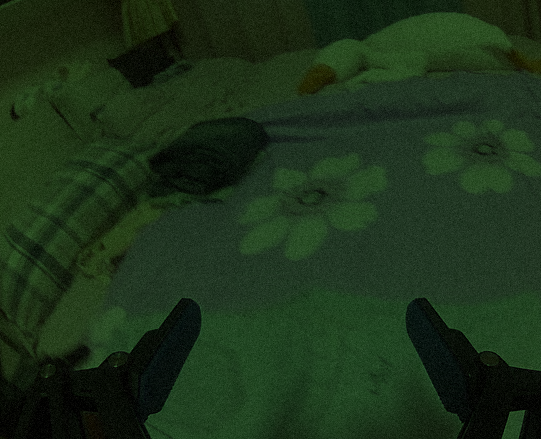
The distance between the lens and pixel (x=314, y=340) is 0.24 m.
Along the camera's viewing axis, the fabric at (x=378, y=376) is 0.19 m out.
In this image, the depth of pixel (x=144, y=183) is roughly 0.72 m.
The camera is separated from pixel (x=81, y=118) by 0.91 m.
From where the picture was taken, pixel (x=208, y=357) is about 0.25 m away.
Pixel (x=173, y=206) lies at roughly 0.58 m from the camera.
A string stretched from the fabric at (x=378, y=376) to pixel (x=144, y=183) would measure 0.72 m.
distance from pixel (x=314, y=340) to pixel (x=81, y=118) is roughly 1.19 m
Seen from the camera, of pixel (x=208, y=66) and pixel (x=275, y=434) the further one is pixel (x=208, y=66).
